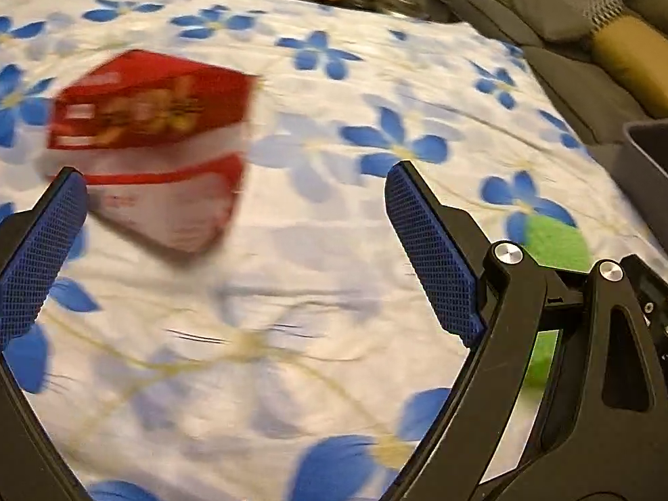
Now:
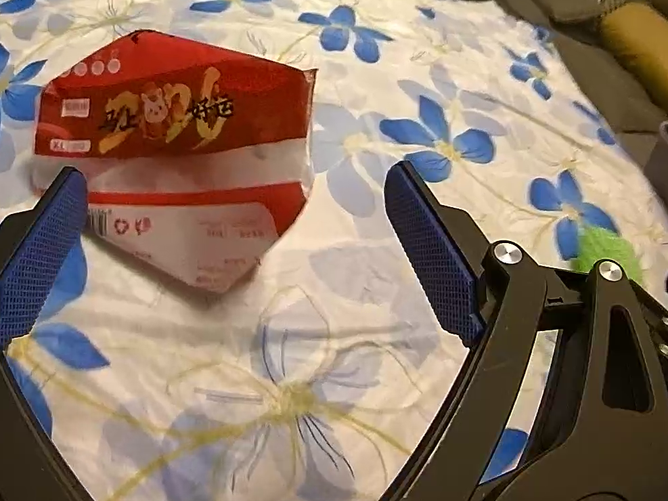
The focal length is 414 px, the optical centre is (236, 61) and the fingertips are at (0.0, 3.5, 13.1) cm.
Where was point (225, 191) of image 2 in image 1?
[197, 170]
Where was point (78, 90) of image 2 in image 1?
[83, 97]
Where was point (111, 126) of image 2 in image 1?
[109, 124]
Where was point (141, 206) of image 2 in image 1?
[130, 184]
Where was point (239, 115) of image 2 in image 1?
[207, 111]
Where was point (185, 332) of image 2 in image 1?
[162, 284]
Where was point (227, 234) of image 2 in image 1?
[197, 204]
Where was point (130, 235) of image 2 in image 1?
[122, 208]
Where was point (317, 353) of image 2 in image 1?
[271, 307]
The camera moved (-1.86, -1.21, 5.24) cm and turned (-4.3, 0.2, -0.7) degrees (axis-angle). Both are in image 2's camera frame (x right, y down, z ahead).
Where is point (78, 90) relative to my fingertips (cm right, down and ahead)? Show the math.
Same point in image 1: (83, 97)
Lens distortion: small
Corrected for the turn = (83, 97) rotated by (4.3, -0.2, 0.7) degrees = (82, 64)
Shift in y = 64 - 90 = -26 px
Pixels from centre = 64 - 61 = 3 px
Depth = (focal length * move down - pixels from centre * move ahead) / shift = (414 * (-1.21) - 3 * 5.24) / (-26) = (-500.94 - 15.72) / (-26) = -516.66 / (-26) = 19.9 cm
Right of the camera ≈ -8.0 cm
Down from the camera ≈ 1.5 cm
From the fingertips = (right, down, depth) - fingertips = (-8.0, 1.5, 19.9) - (0.0, 3.5, 13.1) = (-8.0, -2.0, 6.8) cm
Between the fingers? no
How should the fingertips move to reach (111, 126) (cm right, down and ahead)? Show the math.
Same point in image 1: (109, 124)
Lens distortion: small
Corrected for the turn = (109, 124) rotated by (4.3, -0.2, 0.7) degrees = (108, 91)
Shift in y = 91 - 126 = -35 px
Pixels from centre = 91 - 61 = 30 px
Depth = (focal length * move down - pixels from centre * move ahead) / shift = (414 * (-1.21) - 30 * 5.24) / (-35) = (-500.94 - 157.2) / (-35) = -658.14 / (-35) = 18.8 cm
Right of the camera ≈ -5.9 cm
Down from the camera ≈ 3.1 cm
From the fingertips = (right, down, depth) - fingertips = (-5.9, 3.1, 18.8) - (0.0, 3.5, 13.1) = (-5.9, -0.4, 5.7) cm
Between the fingers? no
